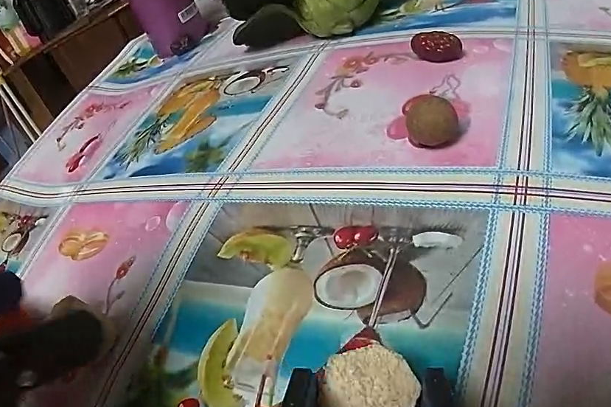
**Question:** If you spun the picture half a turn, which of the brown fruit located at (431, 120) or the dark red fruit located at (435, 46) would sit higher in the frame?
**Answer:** the brown fruit

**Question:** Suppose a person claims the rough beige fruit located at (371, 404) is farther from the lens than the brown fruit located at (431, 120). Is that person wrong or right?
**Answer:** wrong

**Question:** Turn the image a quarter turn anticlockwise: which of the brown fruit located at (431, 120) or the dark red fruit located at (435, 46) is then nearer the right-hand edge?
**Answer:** the brown fruit

